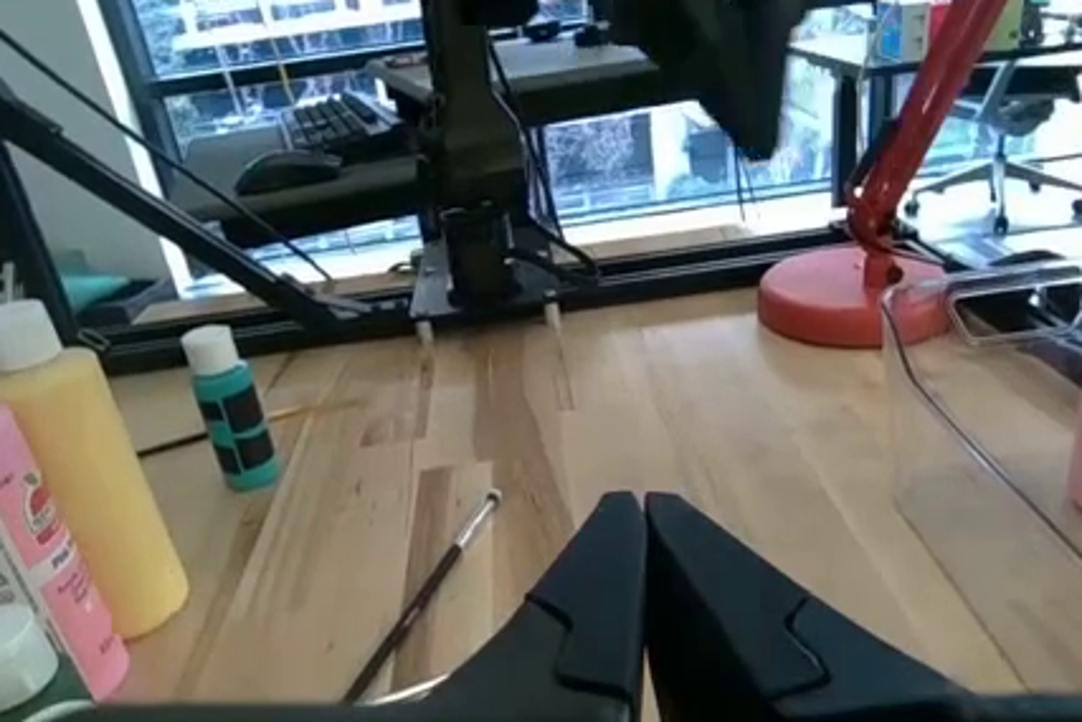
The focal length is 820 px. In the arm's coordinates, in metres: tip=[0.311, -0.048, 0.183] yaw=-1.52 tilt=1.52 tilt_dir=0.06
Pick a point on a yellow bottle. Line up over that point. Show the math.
Yellow bottle: at (41, 378)
Spot straight below the gripper: below the picture
Gap right in the picture ≈ -0.240 m
Gap up in the picture ≈ 0.217 m
Picture right, in the arm's axes = (cos(yaw), sin(yaw)) = (cos(-1.52), sin(-1.52)) = (0.051, -0.999)
Picture up, in the arm's axes = (-sin(yaw), cos(yaw)) = (0.999, 0.051)
Move = gap right * picture right + gap up * picture up = -0.240 * (0.051, -0.999) + 0.217 * (0.999, 0.051) = (0.205, 0.251) m
Target = tip + move = (0.311, -0.048) + (0.205, 0.251) = (0.516, 0.203) m
Length of the move = sqrt(0.205^2 + 0.251^2) = 0.324 m
Lined up before moving (within 0.02 m)? 0.324 >= 0.02, so no
